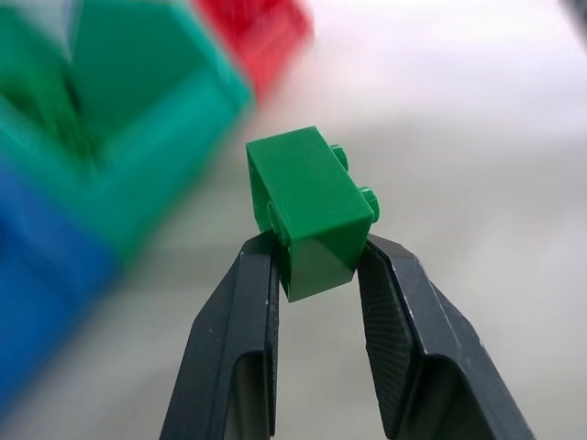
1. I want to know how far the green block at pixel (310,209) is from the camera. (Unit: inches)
I'd estimate 3 inches.
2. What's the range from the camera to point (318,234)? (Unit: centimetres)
It's 8 centimetres away.
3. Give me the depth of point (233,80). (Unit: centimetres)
That's 19 centimetres.
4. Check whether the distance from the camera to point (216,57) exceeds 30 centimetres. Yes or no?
no
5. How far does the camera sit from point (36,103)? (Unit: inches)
The depth is 8 inches.
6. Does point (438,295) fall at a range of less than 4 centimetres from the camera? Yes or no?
no
